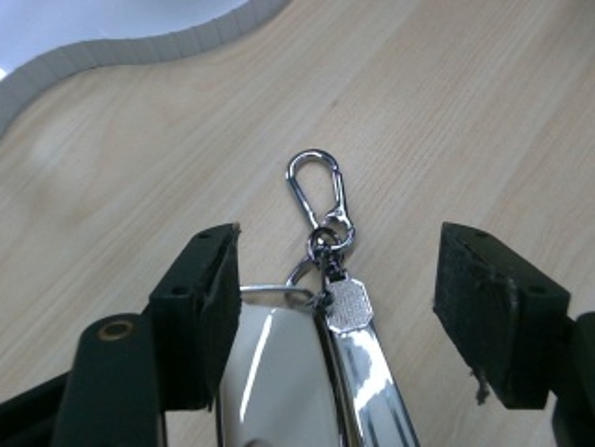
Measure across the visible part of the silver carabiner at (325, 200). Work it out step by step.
True span ~ 1.7 cm
Opposite edges: (304, 211), (342, 192)
Span in pixels = sqrt((342 - 304)**2 + (211 - 192)**2) = 42 px
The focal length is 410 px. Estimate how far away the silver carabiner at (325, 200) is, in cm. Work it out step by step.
Distance = focal length * true span / span in pixels = 410 * 1.7 / 42 = 16.6 cm
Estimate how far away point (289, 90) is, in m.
0.19
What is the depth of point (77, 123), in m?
0.18
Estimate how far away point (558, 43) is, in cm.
18.9
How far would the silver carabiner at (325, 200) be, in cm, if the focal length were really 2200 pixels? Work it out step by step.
Distance = focal length * true span / span in pixels = 2200 * 1.7 / 42 = 89.0 cm
